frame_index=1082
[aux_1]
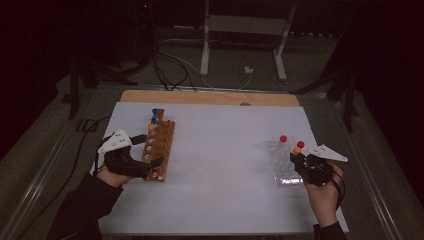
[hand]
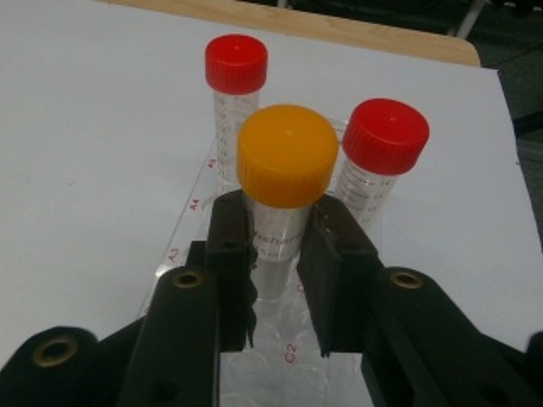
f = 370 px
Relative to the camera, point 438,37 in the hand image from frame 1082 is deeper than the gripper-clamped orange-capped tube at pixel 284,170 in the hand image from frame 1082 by 37.5 cm.
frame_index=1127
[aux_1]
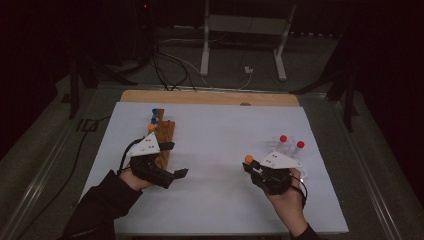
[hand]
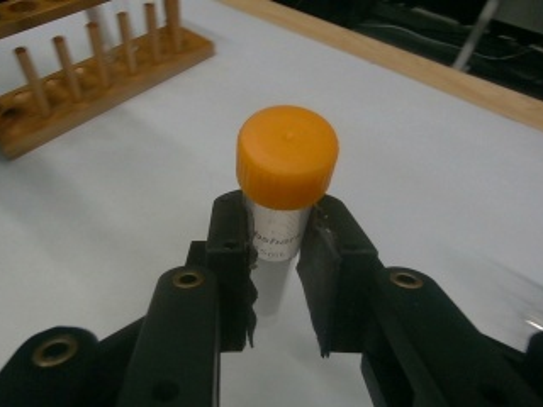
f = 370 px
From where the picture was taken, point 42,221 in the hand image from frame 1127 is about 24.8 cm away.
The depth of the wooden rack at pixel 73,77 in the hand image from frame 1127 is 29.7 cm.
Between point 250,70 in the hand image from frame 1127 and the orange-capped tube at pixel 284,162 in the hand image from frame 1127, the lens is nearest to the orange-capped tube at pixel 284,162 in the hand image from frame 1127.
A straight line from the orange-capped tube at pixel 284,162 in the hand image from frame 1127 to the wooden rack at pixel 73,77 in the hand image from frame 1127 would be 31.0 cm long.
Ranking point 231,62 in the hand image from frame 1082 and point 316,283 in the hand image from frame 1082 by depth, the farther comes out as point 231,62 in the hand image from frame 1082.
